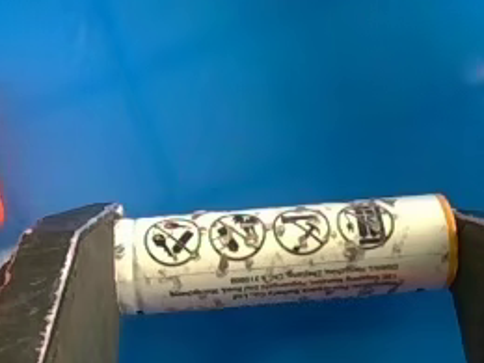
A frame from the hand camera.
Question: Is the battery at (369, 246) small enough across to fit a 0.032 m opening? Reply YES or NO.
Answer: YES

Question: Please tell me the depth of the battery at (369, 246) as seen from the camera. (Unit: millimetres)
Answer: 103 mm

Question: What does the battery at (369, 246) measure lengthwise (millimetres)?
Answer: 48 mm

